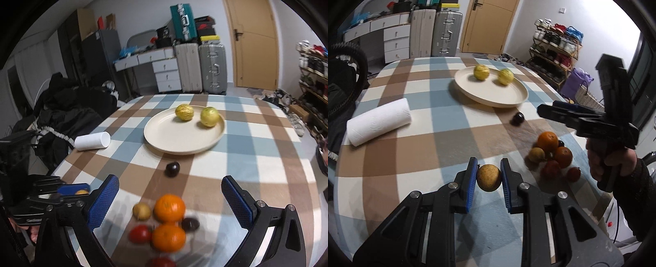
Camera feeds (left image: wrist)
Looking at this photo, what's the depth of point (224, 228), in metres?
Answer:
Depth: 0.138 m.
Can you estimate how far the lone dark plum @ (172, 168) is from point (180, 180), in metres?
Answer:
Looks like 0.025 m.
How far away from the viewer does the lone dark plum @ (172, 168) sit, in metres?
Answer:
Somewhere near 0.221 m.
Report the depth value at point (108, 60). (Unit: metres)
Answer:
Estimated at 1.595 m.
